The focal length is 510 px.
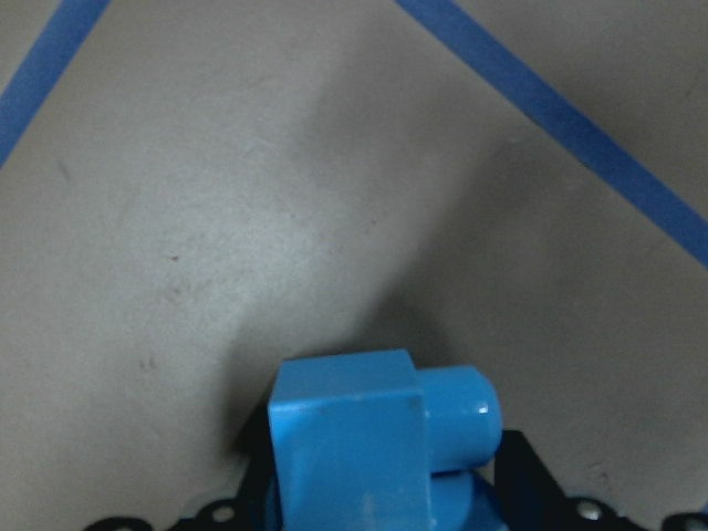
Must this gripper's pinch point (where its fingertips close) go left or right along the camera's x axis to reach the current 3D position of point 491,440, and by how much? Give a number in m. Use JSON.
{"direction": "right", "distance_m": 0.023}

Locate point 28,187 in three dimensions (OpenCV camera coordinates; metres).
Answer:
(-0.091, -0.021, 0.140)

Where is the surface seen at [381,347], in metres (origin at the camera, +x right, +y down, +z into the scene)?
(0.007, 0.025, 0.152)

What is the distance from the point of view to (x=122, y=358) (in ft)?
0.488

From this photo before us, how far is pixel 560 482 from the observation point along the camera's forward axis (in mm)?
162

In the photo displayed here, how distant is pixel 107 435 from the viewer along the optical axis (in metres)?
0.152

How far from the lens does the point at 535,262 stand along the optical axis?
14.9 centimetres

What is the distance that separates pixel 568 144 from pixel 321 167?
0.232 feet

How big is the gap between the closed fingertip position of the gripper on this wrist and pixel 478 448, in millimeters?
34

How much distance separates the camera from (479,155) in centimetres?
14.4

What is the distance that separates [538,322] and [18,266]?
5.91 inches

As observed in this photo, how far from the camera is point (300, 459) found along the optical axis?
12.3 centimetres

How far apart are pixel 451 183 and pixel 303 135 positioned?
0.142 feet

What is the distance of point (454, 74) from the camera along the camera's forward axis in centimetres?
14.0

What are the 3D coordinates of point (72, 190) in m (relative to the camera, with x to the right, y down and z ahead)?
(-0.079, -0.020, 0.140)

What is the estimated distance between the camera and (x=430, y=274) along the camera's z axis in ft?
0.487

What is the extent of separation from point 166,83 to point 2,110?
0.045m

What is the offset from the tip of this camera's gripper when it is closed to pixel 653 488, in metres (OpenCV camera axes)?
(0.081, 0.012, 0.001)

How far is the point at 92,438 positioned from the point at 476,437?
11.2 centimetres

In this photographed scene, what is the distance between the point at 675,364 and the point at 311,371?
112mm

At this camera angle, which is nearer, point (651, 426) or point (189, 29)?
point (189, 29)

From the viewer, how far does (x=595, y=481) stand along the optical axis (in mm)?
161

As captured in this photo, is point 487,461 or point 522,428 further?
point 522,428
